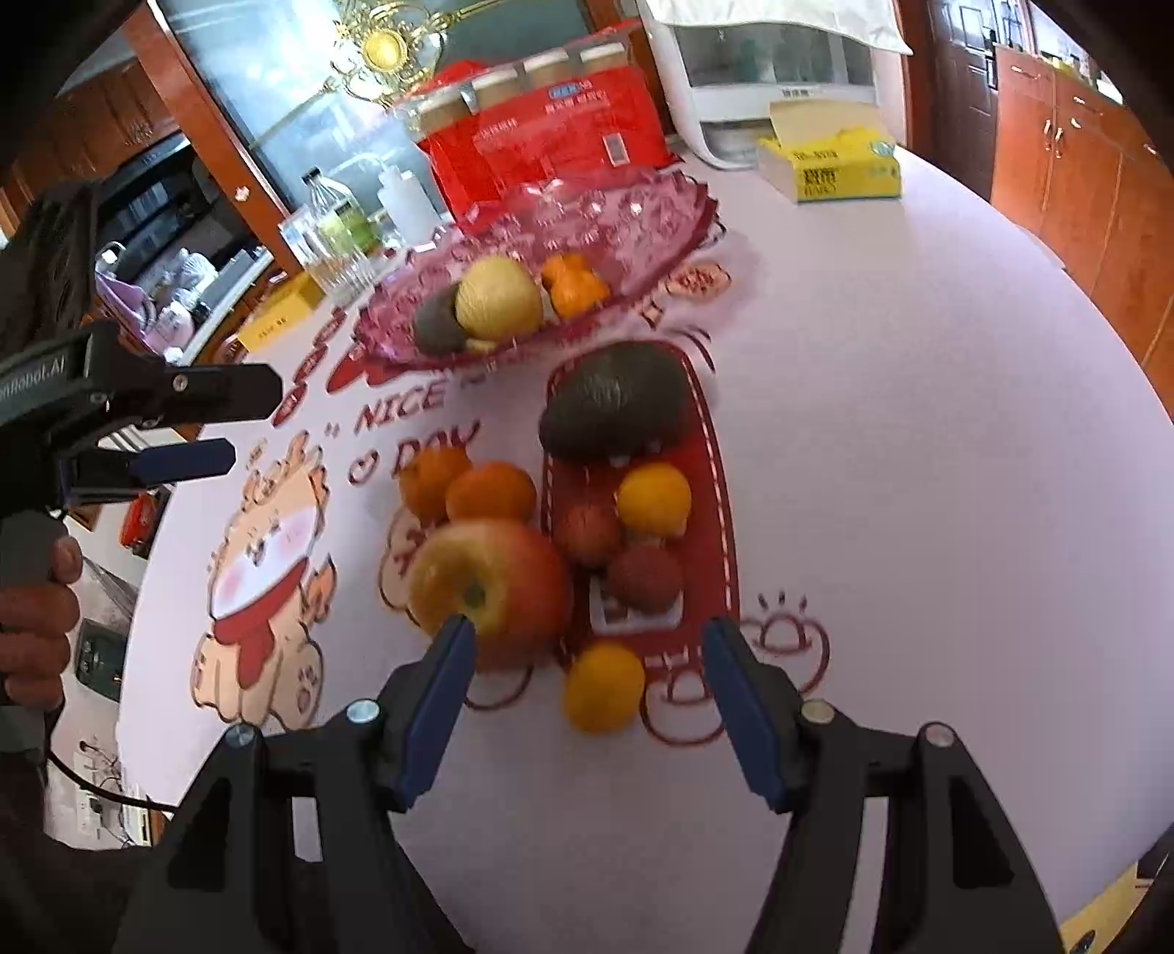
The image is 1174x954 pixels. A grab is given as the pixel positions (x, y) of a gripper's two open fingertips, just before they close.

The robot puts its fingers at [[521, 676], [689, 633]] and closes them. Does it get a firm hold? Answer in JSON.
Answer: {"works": false, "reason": "blocked"}

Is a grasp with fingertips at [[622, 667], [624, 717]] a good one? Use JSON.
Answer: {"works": false, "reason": "too_narrow"}

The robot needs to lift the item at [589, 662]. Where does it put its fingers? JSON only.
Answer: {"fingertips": [[581, 755], [636, 629]]}

